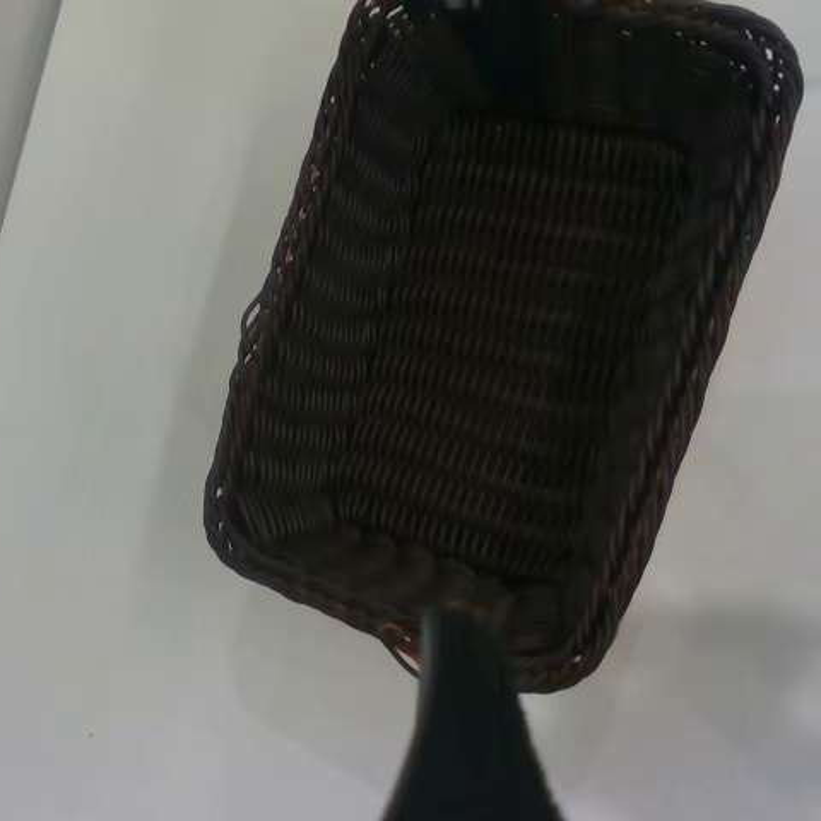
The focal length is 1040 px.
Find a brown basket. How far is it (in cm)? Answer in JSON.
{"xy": [488, 320], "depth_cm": 57.7}
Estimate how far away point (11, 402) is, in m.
0.701
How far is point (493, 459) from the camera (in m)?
0.565
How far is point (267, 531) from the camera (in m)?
0.533
